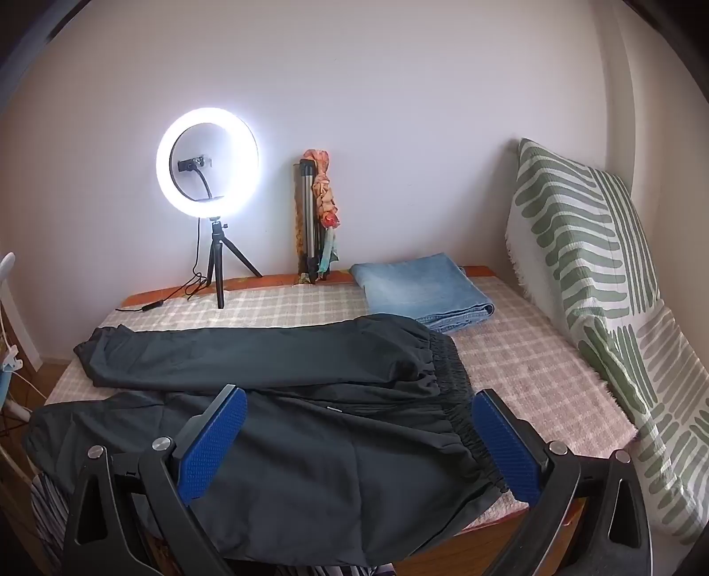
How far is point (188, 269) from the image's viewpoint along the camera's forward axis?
0.669m

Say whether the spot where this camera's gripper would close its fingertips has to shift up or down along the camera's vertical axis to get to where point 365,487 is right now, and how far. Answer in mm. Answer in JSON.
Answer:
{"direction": "down", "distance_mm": 144}

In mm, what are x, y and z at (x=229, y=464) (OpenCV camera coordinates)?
(-154, 191, 263)

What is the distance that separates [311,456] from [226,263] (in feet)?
1.933

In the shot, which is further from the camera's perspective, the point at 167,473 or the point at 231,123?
the point at 231,123

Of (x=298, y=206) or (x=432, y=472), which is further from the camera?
(x=298, y=206)

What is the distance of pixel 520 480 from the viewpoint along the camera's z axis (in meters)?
0.060

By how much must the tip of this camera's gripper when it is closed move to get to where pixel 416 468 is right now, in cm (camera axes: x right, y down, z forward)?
(6.0, 12.9, 11.1)

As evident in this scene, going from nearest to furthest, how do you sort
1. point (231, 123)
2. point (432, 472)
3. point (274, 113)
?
point (432, 472) → point (231, 123) → point (274, 113)

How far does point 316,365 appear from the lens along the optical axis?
1.274ft

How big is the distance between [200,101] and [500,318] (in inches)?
34.02

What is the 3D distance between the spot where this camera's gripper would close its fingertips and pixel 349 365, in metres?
0.259

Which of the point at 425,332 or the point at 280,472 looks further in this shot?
the point at 425,332

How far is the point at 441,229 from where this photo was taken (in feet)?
2.343

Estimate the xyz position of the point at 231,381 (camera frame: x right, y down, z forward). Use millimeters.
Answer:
(-183, 111, 359)

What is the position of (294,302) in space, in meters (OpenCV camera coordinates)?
(-0.141, -0.008, 0.599)

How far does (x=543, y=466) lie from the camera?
2.13 inches

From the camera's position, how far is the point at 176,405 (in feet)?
1.065

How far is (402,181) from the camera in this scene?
0.632 m

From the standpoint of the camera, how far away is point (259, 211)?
2.050 ft

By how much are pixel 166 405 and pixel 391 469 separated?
0.337 metres

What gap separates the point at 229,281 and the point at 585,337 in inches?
35.26

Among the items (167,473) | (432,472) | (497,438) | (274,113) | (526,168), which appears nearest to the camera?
(167,473)

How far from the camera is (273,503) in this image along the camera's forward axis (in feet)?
0.727

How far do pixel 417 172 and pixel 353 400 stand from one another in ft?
1.841

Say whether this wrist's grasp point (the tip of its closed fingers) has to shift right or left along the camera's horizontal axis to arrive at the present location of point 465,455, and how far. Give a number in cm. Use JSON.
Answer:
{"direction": "right", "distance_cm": 11.3}

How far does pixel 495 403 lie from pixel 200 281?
0.779m
